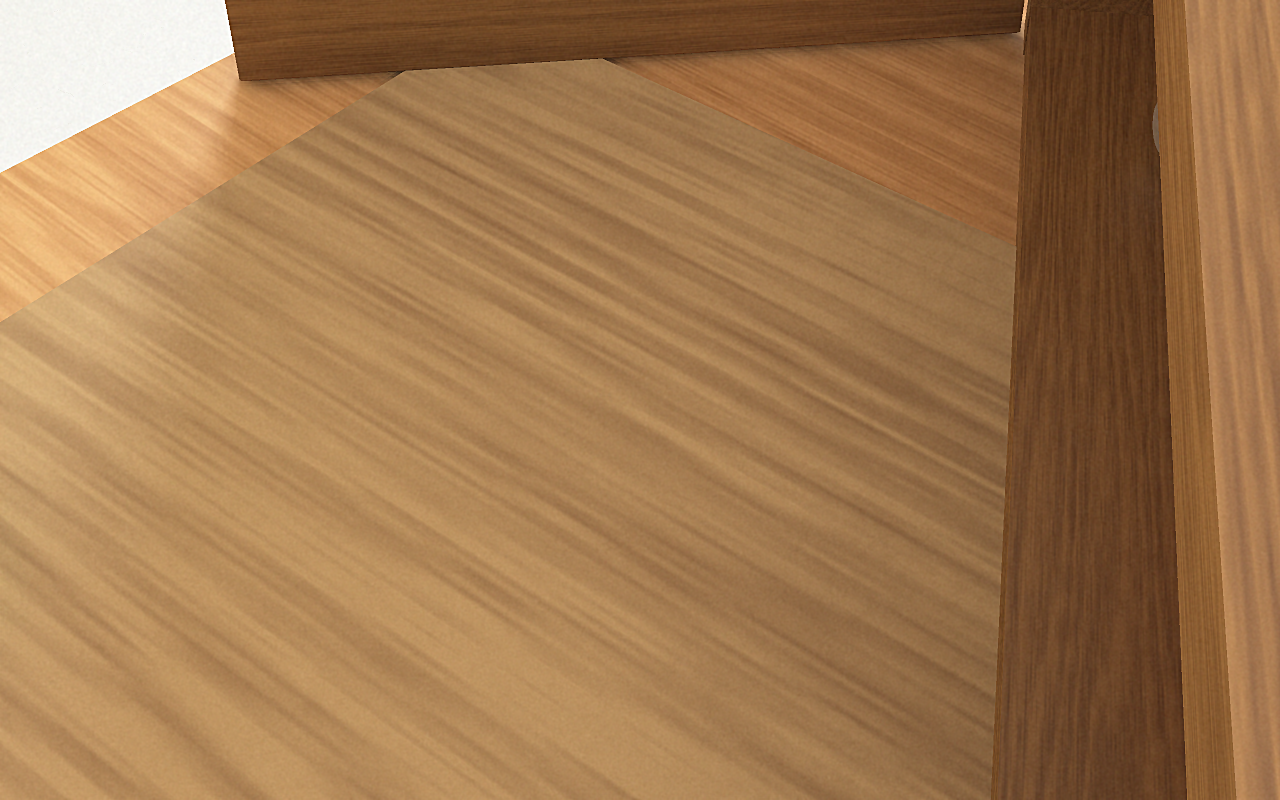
From the viewpoint of this shot, is the spot at pixel column 444, row 61 under 100 centimeters away? Return JSON.
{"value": true}
What's the camera's distance to the spot at pixel column 1158, row 788, in cm? Return JSON.
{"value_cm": 37.4}
closest to cam between the spot at pixel column 1110, row 362 and the spot at pixel column 469, row 749? Return JSON.
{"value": "spot at pixel column 469, row 749"}
I want to know how far the spot at pixel column 433, row 628 is from the camera. In cm, please. Return JSON.
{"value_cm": 42.6}
Depth of the spot at pixel column 640, row 18 from the viewer, in cm? Return JSON.
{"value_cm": 58.2}
